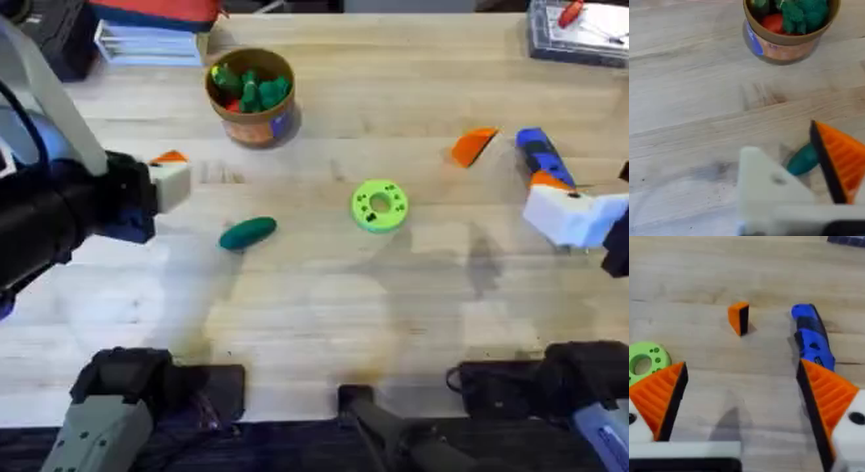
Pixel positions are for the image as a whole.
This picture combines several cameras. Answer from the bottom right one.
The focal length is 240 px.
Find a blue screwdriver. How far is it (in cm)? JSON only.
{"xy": [812, 341], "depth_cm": 38.9}
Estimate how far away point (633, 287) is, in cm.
48.8
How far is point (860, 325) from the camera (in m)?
0.44
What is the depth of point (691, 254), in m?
0.52
